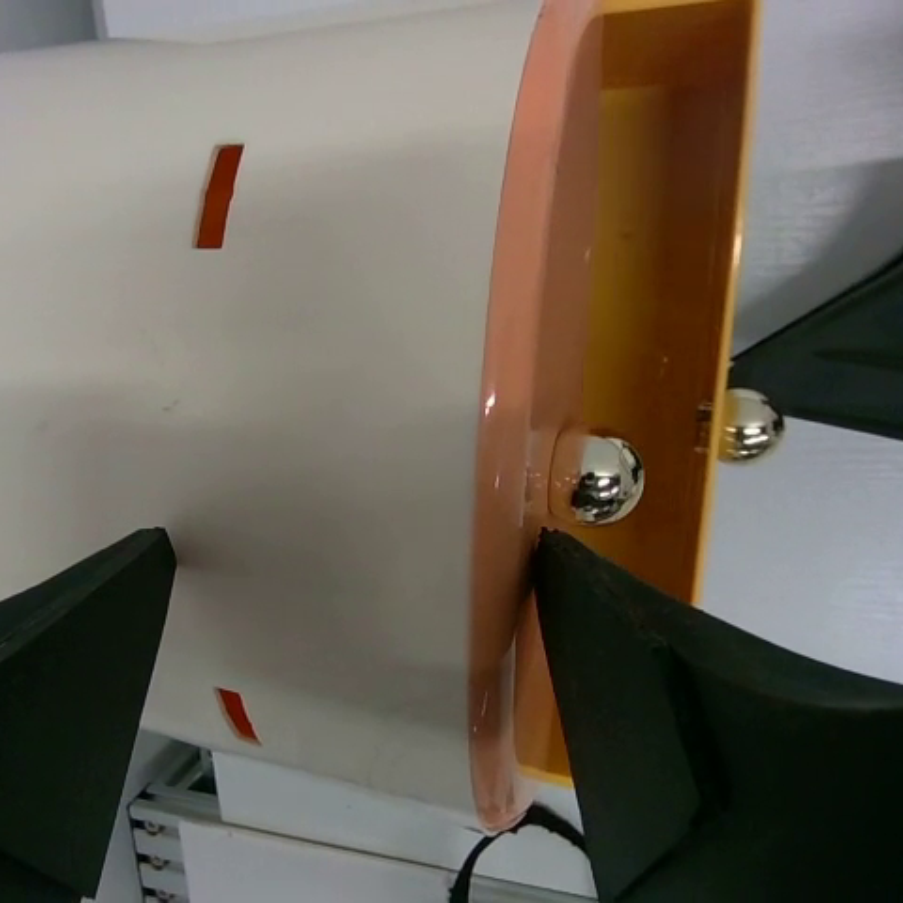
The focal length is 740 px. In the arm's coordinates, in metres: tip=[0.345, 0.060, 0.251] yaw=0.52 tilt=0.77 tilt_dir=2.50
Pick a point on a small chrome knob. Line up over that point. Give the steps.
Small chrome knob: at (755, 427)
Going straight down, the gripper lands at: (346, 543)
Gap right in the image: about 0.084 m
Gap up in the image: about 0.014 m
Image right, in the arm's axes = (cos(yaw), sin(yaw)) = (cos(0.52), sin(0.52)) = (0.868, 0.497)
Image up, in the arm's axes = (-sin(yaw), cos(yaw)) = (-0.497, 0.868)
Move = gap right * image right + gap up * image up = 0.084 * (0.868, 0.497) + 0.014 * (-0.497, 0.868) = (0.066, 0.054) m
Target = tip + move = (0.345, 0.060) + (0.066, 0.054) = (0.411, 0.114) m
Distance to move = sqrt(0.066^2 + 0.054^2) = 0.085 m
Lined up before the move (within 0.02 m)? 0.085 >= 0.02, so no
